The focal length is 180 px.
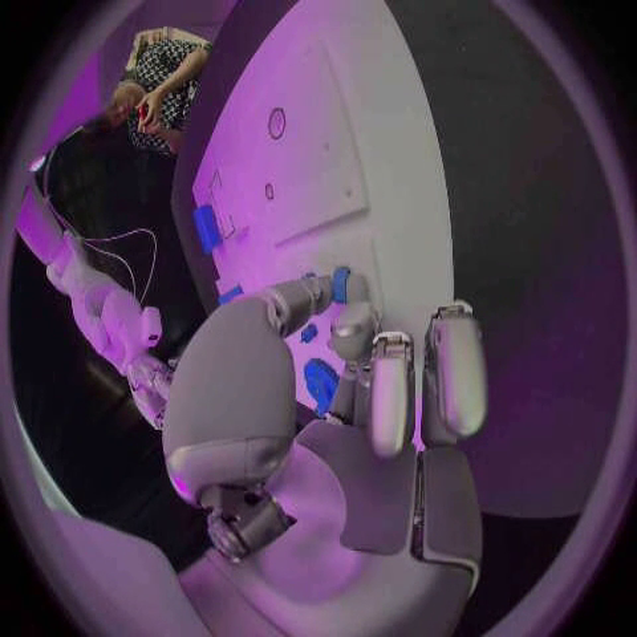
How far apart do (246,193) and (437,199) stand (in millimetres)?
182

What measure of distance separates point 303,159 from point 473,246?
4.93 inches

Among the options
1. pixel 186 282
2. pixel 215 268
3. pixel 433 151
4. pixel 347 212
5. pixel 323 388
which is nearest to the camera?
pixel 433 151

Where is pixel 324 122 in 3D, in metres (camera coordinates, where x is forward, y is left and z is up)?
(0.096, -0.003, 0.107)

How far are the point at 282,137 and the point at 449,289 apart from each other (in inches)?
6.11

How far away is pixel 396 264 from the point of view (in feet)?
0.370

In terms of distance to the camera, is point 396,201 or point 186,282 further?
point 186,282

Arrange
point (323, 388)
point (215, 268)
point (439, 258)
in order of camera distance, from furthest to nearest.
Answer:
point (215, 268)
point (323, 388)
point (439, 258)

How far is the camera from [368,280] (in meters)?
0.127

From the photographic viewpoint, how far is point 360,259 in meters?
0.126

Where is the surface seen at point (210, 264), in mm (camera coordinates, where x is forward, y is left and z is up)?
(348, 241, 97)

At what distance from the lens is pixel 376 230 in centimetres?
11.2

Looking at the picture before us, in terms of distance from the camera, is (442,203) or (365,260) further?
(365,260)

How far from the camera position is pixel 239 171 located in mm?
167

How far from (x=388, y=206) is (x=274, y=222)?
107 mm

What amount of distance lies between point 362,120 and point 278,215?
0.323ft

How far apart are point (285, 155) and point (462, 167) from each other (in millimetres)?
127

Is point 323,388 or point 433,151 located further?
point 323,388

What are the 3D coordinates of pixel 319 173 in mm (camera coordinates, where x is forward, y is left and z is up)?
(114, 1, 84)

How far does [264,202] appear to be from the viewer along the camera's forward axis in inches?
6.27

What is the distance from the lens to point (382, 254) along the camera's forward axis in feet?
0.380

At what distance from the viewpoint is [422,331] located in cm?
11.7

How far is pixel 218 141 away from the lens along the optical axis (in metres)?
0.173
